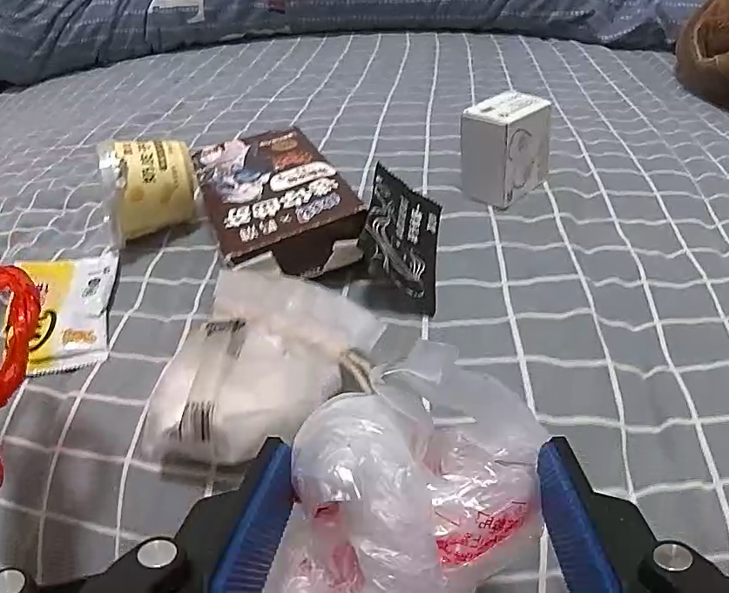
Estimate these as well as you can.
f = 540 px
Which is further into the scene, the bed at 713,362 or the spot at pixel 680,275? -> The spot at pixel 680,275
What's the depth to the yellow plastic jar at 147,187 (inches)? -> About 14.1 inches
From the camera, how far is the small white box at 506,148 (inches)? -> About 14.1 inches
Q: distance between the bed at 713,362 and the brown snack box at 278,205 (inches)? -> About 10.9 inches
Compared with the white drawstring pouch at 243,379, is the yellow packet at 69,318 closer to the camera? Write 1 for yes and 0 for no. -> 0
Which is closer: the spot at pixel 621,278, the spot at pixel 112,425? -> The spot at pixel 112,425
